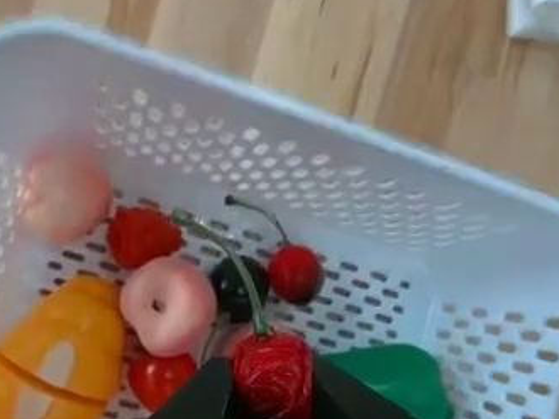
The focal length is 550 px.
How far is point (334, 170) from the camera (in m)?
0.168
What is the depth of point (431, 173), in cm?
15.1
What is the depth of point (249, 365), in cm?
9.3
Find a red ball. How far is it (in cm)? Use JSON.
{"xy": [295, 270], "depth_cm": 20.7}
